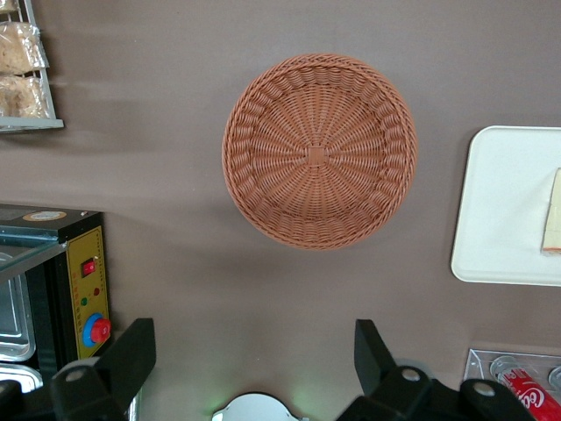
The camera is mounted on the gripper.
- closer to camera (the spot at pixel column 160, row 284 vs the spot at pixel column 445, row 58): The spot at pixel column 445, row 58
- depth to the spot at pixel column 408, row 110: 48.6 cm
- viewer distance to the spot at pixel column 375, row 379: 11.6 cm
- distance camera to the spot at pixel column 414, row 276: 61.0 cm
